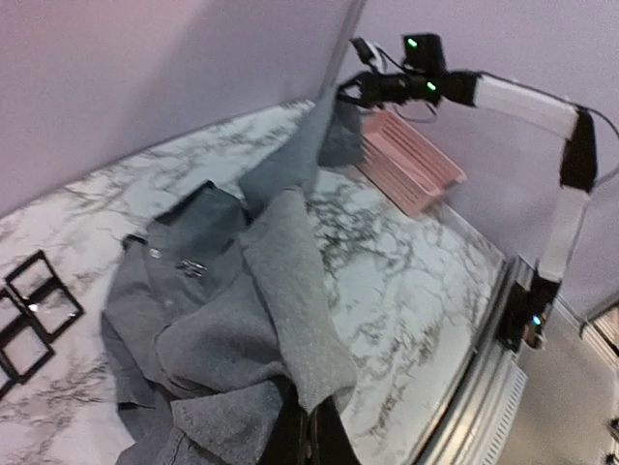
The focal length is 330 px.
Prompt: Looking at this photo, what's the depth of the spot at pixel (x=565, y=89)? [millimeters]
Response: Approximately 523 mm

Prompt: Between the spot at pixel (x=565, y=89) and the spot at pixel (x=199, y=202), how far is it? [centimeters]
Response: Approximately 78.8 cm

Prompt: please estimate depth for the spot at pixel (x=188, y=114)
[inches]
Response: Approximately 24.8 in

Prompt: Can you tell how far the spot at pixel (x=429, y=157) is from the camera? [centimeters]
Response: Approximately 81.1 cm

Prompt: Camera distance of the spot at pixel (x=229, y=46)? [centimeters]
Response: Approximately 58.2 cm

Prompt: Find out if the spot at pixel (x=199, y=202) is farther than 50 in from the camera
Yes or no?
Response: No

